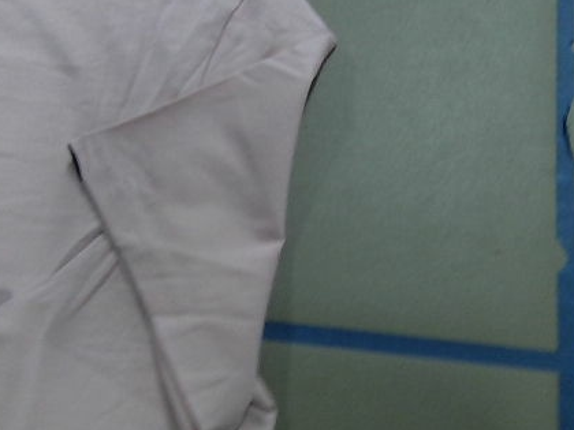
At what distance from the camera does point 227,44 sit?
14.15 inches

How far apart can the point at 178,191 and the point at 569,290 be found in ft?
0.662

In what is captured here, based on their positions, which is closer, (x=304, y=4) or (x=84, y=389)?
(x=84, y=389)

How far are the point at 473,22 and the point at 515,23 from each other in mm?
23

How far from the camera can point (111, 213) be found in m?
0.327

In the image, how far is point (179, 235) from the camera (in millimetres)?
322

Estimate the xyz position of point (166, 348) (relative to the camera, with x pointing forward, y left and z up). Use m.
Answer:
(0.304, 0.059, -0.065)

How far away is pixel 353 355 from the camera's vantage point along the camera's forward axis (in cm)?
30.3

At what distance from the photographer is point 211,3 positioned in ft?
1.207

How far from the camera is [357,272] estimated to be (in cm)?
31.6

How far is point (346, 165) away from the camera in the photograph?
33.5 cm

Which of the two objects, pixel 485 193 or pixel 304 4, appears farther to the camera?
pixel 304 4

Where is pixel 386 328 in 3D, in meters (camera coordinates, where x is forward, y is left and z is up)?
(0.307, -0.048, -0.055)

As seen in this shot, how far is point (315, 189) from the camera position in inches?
13.07

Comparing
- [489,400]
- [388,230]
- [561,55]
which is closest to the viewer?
[489,400]

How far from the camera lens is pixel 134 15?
0.367 metres

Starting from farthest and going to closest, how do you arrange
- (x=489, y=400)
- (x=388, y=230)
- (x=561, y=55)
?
(x=561, y=55), (x=388, y=230), (x=489, y=400)

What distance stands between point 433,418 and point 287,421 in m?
0.068

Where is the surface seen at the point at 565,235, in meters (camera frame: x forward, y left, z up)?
(0.320, -0.139, -0.010)

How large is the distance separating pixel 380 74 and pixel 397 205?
7.6 centimetres

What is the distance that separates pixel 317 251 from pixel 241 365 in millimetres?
69

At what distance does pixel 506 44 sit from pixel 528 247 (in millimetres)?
116

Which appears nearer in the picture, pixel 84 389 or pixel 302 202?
pixel 84 389
